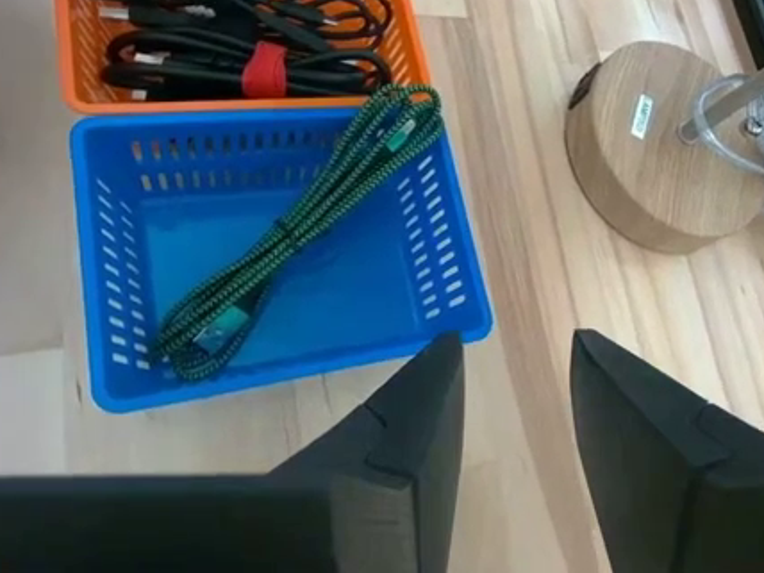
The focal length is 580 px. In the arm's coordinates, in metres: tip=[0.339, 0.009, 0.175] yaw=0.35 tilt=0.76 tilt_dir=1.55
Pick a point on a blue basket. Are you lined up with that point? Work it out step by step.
Blue basket: pixel (457, 290)
Where the gripper would land if lowered straight down: (360, 418)
Error right in the image ≈ 0.034 m
Error up in the image ≈ 0.056 m
Image right, in the arm's axes = (cos(yaw), sin(yaw)) = (cos(0.35), sin(0.35)) = (0.939, 0.343)
Image up, in the arm's axes = (-sin(yaw), cos(yaw)) = (-0.343, 0.939)
Move = error right × image right + error up × image up = 0.034 × (0.939, 0.343) + 0.056 × (-0.343, 0.939) = (0.013, 0.064) m
New position = tip + move = (0.339, 0.009) + (0.013, 0.064) = (0.352, 0.073) m
Length of the move = √(0.013² + 0.064²) = 0.065 m
Lined up (within 0.02 m)? 0.065 ≥ 0.02, so no
